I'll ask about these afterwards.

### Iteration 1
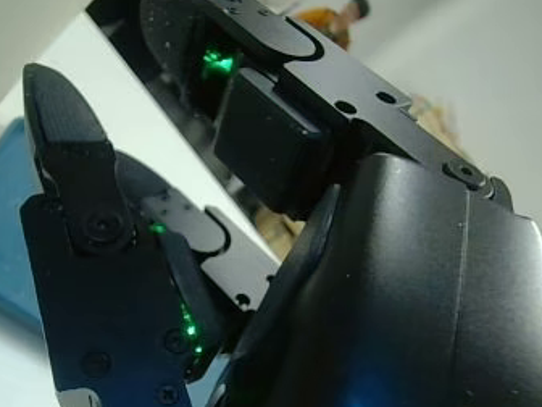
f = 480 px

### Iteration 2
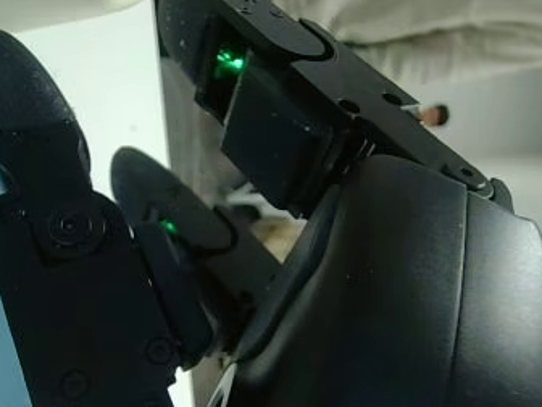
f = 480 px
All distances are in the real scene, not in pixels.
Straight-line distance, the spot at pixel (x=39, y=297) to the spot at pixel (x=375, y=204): 5cm.
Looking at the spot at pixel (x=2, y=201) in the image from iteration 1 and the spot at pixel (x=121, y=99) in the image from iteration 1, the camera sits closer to the spot at pixel (x=2, y=201) in the image from iteration 1.
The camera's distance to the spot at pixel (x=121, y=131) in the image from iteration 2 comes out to 50cm.
